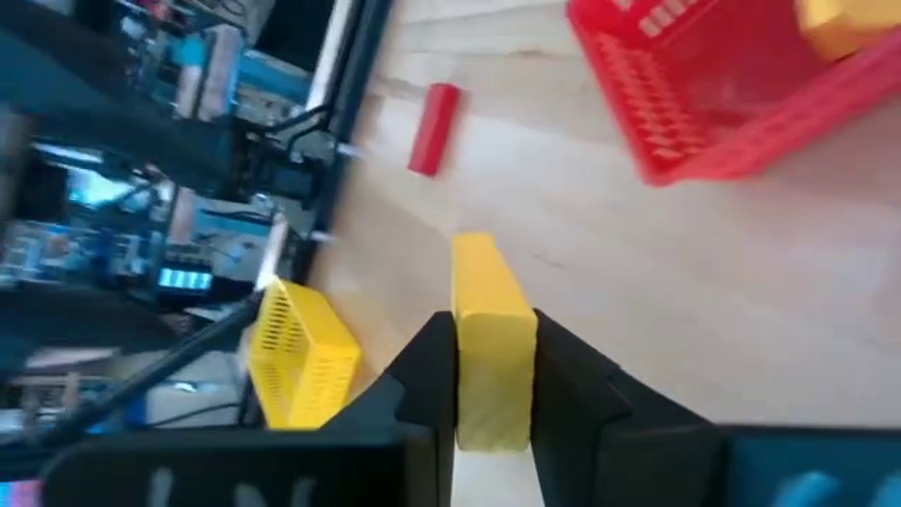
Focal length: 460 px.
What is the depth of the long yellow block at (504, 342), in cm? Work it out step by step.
True size: about 1.5 cm
Opposite edges: (458, 342), (537, 342)
Size in pixels = 537 - 458 = 79 px
Depth = focal length * true size / size in pixels = 460 * 1.5 / 79 = 8.7 cm
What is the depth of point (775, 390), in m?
0.171
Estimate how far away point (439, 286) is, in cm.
35.1
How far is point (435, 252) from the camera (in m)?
0.364
